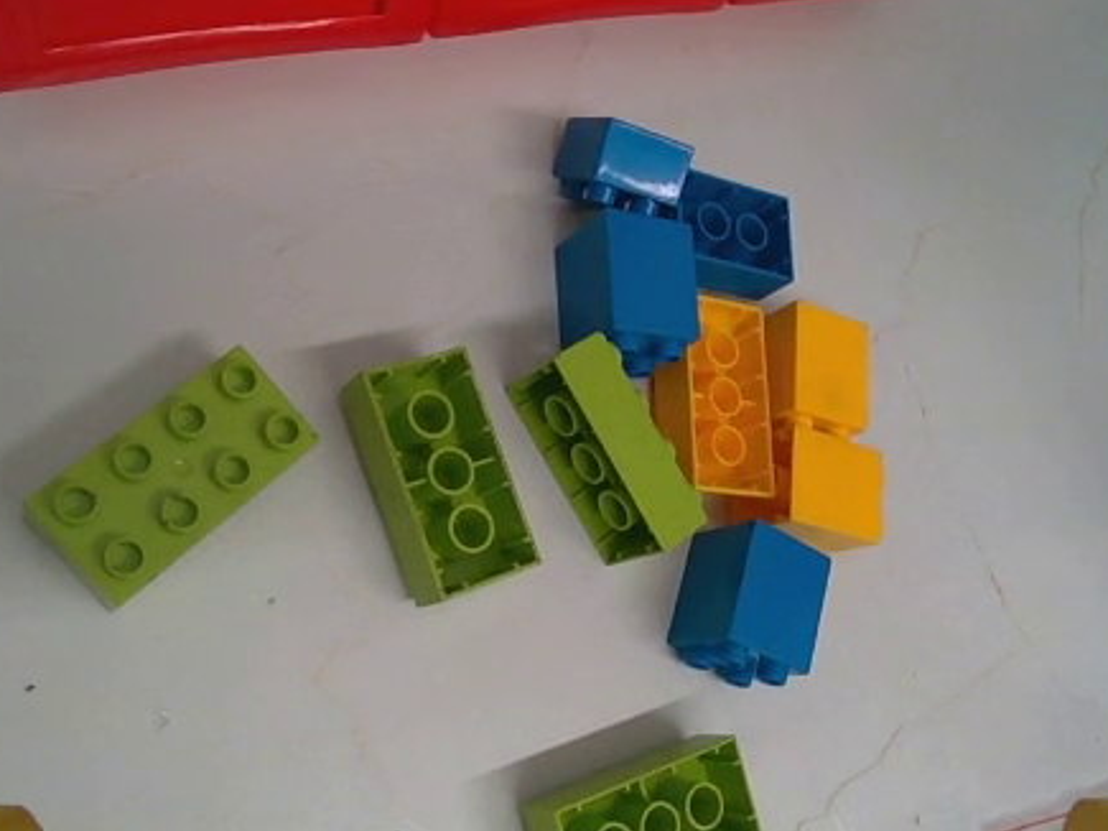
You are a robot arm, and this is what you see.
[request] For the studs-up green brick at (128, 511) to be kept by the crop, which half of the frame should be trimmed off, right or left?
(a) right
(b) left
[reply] a
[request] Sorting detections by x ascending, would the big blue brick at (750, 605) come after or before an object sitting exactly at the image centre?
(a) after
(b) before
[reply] a
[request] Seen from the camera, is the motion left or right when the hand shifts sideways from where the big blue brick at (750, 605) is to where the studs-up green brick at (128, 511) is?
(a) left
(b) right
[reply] a
